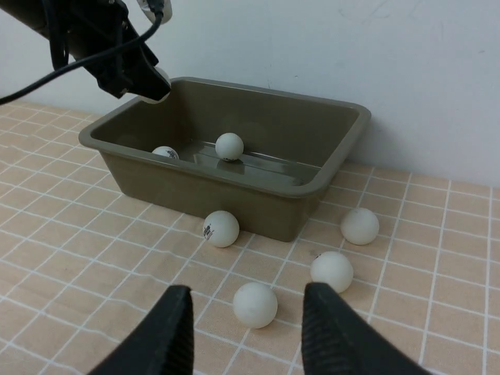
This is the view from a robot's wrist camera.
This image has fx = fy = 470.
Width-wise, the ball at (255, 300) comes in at 3.9 cm.
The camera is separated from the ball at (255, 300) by 41.3 cm.
